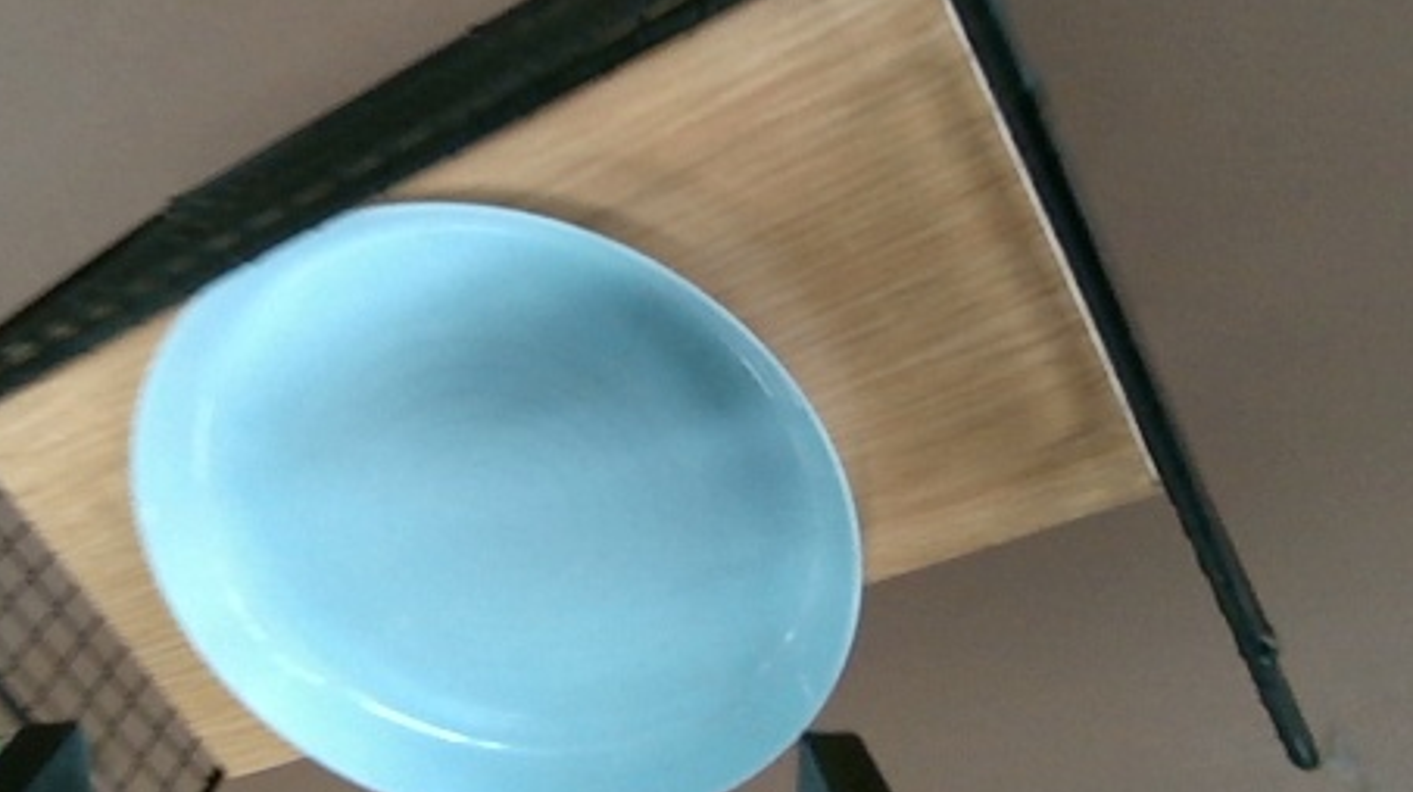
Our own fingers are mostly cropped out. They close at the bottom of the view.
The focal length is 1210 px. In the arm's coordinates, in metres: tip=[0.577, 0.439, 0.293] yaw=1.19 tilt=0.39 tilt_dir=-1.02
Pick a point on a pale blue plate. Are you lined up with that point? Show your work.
Pale blue plate: pixel (497, 519)
Spot straight below the gripper: (619, 342)
Error right in the image ≈ -0.032 m
Error up in the image ≈ -0.055 m
Image right, in the arm's axes = (cos(yaw), sin(yaw)) = (cos(1.19), sin(1.19)) = (0.372, 0.928)
Image up, in the arm's axes = (-sin(yaw), cos(yaw)) = (-0.928, 0.372)
Move = error right × image right + error up × image up = -0.032 × (0.372, 0.928) + (-0.055) × (-0.928, 0.372) = (0.039, -0.050) m
Goal = tip + move = (0.577, 0.439) + (0.039, -0.050) = (0.616, 0.389) m
Length of the move = √(0.039² + (-0.050)²) = 0.063 m
Lined up (within 0.02 m)? 0.063 ≥ 0.02, so no
